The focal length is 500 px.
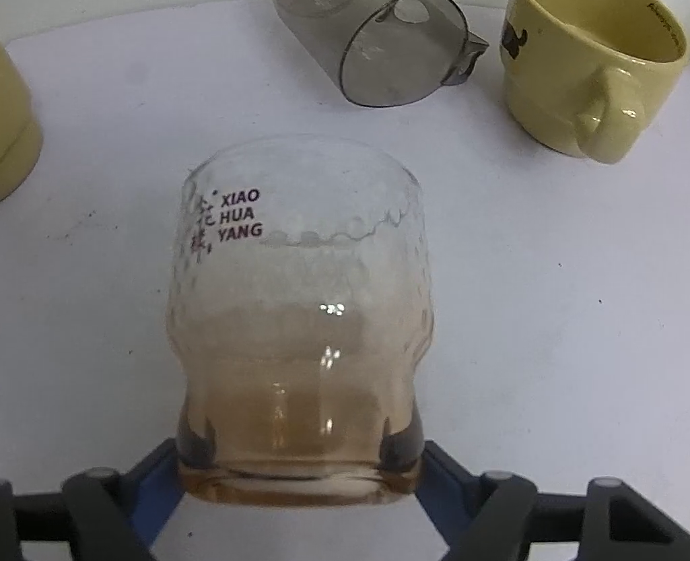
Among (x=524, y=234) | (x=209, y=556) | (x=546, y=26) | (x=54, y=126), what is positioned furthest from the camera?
(x=54, y=126)

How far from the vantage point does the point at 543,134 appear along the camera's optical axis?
0.716ft

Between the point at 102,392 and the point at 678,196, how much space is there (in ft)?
0.941

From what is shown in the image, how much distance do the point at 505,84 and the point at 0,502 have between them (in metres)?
0.251

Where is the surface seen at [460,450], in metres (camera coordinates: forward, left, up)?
(0.166, -0.041, -0.058)

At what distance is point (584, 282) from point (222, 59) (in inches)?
8.59

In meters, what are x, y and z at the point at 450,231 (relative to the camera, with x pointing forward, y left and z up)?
(0.204, -0.044, 0.021)

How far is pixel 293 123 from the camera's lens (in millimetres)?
233

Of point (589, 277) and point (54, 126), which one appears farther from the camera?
point (54, 126)

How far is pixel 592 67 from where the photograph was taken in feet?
0.554

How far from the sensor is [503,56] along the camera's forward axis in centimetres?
21.3

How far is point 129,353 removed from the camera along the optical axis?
0.183 metres

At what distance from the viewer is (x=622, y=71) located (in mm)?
159

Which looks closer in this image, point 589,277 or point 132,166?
point 589,277

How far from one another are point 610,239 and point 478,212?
0.064 meters

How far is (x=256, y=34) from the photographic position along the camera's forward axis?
0.268 metres

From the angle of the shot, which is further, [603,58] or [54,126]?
[54,126]

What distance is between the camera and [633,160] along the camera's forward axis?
22.6 centimetres

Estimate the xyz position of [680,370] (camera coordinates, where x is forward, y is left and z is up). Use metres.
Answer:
(0.176, -0.145, -0.033)

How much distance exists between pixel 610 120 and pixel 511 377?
0.108 meters

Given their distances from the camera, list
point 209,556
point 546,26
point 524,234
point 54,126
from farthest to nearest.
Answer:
point 54,126 > point 524,234 > point 546,26 > point 209,556

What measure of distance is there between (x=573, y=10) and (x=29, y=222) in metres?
0.297

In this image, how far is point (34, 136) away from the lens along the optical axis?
22.0 cm
